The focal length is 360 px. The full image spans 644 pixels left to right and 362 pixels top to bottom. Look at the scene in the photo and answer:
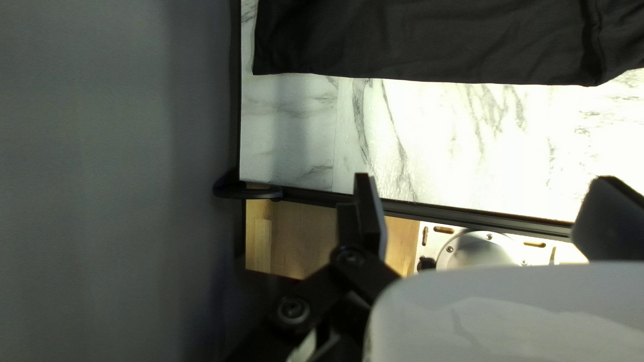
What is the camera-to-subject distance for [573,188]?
0.465 m

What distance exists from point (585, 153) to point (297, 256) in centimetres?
43.3

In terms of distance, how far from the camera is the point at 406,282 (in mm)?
77

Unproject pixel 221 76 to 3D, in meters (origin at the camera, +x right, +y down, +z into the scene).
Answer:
(-0.156, -0.174, 0.555)

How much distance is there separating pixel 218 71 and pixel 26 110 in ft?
0.920

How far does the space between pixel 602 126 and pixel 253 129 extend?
1.547 ft

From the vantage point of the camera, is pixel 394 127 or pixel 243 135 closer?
pixel 394 127

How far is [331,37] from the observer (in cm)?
50.6

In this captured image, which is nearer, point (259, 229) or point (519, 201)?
point (519, 201)

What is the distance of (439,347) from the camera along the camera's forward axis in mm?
64

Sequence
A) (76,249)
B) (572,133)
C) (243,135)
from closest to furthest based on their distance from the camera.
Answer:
(76,249), (572,133), (243,135)

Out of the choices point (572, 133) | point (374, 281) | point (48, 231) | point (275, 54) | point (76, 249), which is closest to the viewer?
point (374, 281)

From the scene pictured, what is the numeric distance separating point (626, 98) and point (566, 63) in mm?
82

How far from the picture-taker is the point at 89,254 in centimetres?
38.0

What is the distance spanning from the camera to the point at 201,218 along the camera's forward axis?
1.835 ft

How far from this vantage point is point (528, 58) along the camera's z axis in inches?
17.54

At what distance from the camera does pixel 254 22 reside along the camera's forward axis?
538mm

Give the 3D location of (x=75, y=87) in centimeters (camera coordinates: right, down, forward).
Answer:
(-23.6, -9.8, 34.4)

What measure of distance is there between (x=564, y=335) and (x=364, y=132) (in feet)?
1.560

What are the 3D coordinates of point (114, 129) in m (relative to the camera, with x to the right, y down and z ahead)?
(-0.225, -0.065, 0.390)

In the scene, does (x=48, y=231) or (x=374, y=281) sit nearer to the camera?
(x=374, y=281)

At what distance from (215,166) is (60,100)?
259 mm

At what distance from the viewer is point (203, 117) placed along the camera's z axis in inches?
20.86
